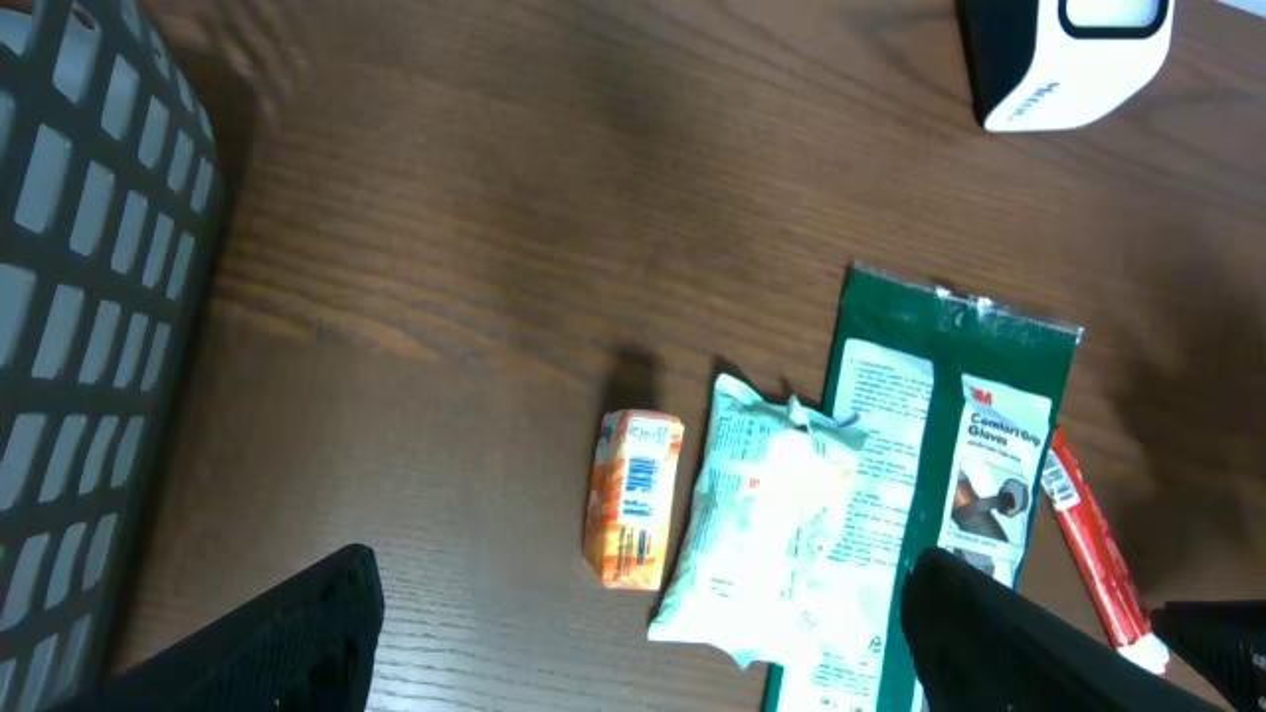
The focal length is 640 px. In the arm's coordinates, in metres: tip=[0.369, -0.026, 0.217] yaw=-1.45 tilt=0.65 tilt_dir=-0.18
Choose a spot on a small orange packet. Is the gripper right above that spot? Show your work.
Small orange packet: at (639, 438)
Where the gripper would land: (532, 498)
Gap right in the picture: about 0.041 m
Gap up in the picture: about 0.028 m
Picture right, in the arm's axes = (cos(yaw), sin(yaw)) = (cos(-1.45), sin(-1.45)) = (0.121, -0.993)
Picture up, in the arm's axes = (-sin(yaw), cos(yaw)) = (0.993, 0.121)
Move = gap right * picture right + gap up * picture up = 0.041 * (0.121, -0.993) + 0.028 * (0.993, 0.121) = (0.033, -0.037) m
New position = tip + move = (0.369, -0.026) + (0.033, -0.037) = (0.402, -0.063) m
Length of the move = sqrt(0.033^2 + (-0.037)^2) = 0.050 m
Lined up (within 0.02 m)? 0.050 >= 0.02, so no
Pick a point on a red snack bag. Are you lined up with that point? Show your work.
Red snack bag: at (1083, 525)
Where the gripper would land: (532, 498)
Gap right in the picture: about 0.311 m
Gap up in the picture: about -0.015 m
Picture right, in the arm's axes = (cos(yaw), sin(yaw)) = (cos(-1.45), sin(-1.45)) = (0.121, -0.993)
Picture up, in the arm's axes = (-sin(yaw), cos(yaw)) = (0.993, 0.121)
Move = gap right * picture right + gap up * picture up = 0.311 * (0.121, -0.993) + (-0.015) * (0.993, 0.121) = (0.023, -0.311) m
New position = tip + move = (0.369, -0.026) + (0.023, -0.311) = (0.392, -0.337) m
Length of the move = sqrt(0.023^2 + (-0.311)^2) = 0.312 m
Lined up (within 0.02 m)? 0.312 >= 0.02, so no
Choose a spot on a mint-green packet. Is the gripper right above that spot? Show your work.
Mint-green packet: at (952, 366)
Where the gripper would land: (532, 498)
Gap right in the picture: about 0.226 m
Gap up in the picture: about 0.072 m
Picture right, in the arm's axes = (cos(yaw), sin(yaw)) = (cos(-1.45), sin(-1.45)) = (0.121, -0.993)
Picture up, in the arm's axes = (-sin(yaw), cos(yaw)) = (0.993, 0.121)
Move = gap right * picture right + gap up * picture up = 0.226 * (0.121, -0.993) + 0.072 * (0.993, 0.121) = (0.099, -0.216) m
New position = tip + move = (0.369, -0.026) + (0.099, -0.216) = (0.468, -0.242) m
Length of the move = sqrt(0.099^2 + (-0.216)^2) = 0.238 m
Lined up (within 0.02 m)? 0.238 >= 0.02, so no
